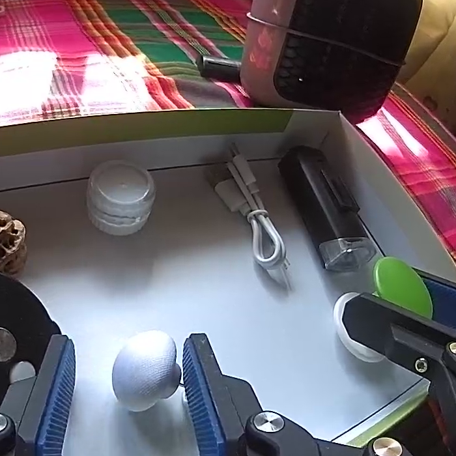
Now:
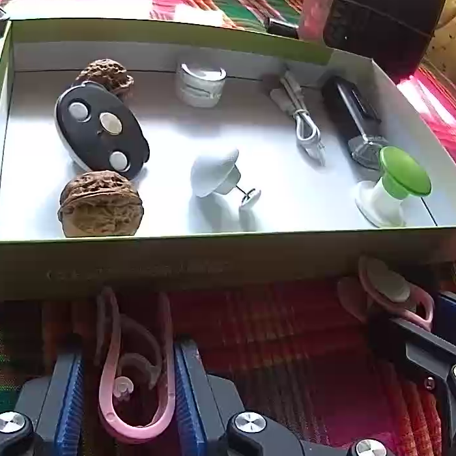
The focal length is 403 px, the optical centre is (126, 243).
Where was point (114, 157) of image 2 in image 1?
[16, 371]
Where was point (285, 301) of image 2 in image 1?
out of view
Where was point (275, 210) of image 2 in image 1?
hidden
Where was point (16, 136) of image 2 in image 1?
out of view
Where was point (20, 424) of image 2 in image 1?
on the gripper
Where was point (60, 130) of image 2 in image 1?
out of view
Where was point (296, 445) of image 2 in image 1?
on the gripper
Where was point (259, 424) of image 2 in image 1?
on the gripper
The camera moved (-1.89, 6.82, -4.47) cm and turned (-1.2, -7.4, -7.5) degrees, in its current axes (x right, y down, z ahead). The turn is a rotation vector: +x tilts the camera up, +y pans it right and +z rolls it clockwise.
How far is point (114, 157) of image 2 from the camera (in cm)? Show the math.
Same point in image 1: (16, 371)
Lens distortion: too large to triangulate
Estimated depth ≈ 16.2 cm
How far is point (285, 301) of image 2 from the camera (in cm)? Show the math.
Same point in image 1: out of view, so can't triangulate
Estimated depth ≈ 14.7 cm
